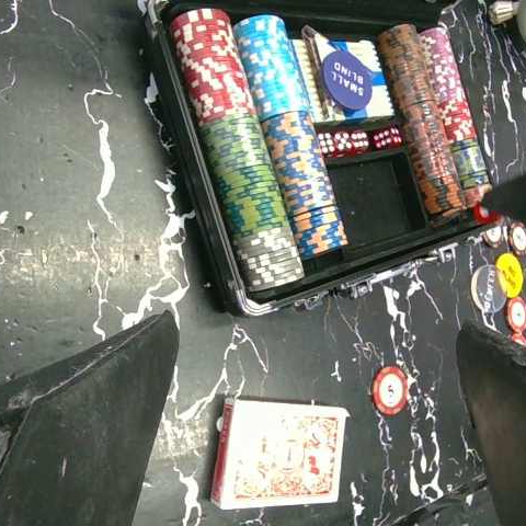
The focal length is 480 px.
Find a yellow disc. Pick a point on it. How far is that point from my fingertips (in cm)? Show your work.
Where the fingertips would meet: pixel (312, 324), depth ≈ 14.9 cm
Yellow disc: pixel (507, 263), depth ≈ 52.4 cm
Forward = object depth − fingertip depth = 52.4 − 14.9 = 37.5 cm
Right of the fingertips ≈ 21.1 cm
Down from the fingertips ≈ -2.3 cm
Distance = √(forward² + right² + down²) = √(37.5² + 21.1² + (-2.3)²) = 43.1 cm
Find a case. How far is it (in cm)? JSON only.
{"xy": [398, 243], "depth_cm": 38.8}
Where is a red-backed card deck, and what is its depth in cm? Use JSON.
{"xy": [282, 438], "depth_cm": 31.7}
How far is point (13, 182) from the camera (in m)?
0.26
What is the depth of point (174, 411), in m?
0.29
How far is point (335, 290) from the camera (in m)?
0.38
